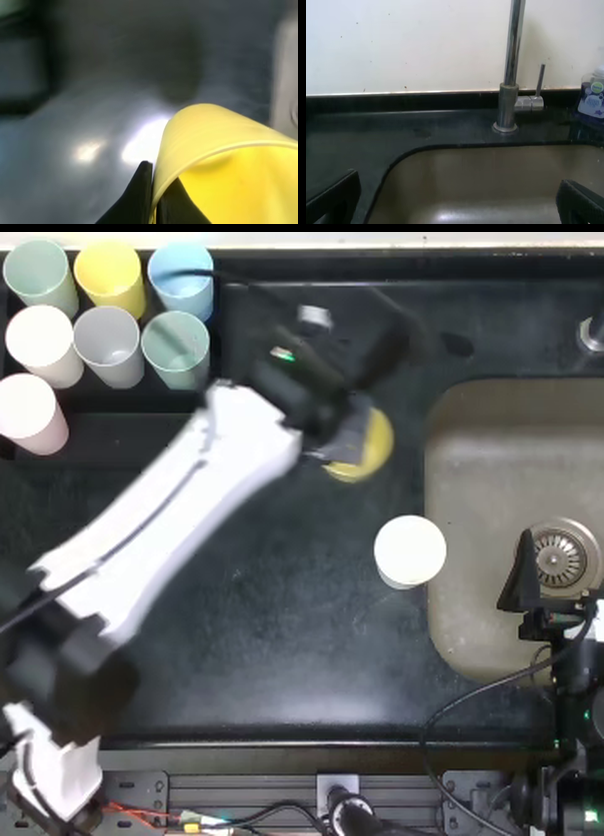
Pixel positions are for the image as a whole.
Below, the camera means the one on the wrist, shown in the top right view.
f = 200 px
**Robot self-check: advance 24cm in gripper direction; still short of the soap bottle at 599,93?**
yes

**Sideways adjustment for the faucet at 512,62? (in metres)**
right: 0.090m

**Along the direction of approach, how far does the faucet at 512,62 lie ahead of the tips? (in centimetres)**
29.0cm

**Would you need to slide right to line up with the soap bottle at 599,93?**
yes

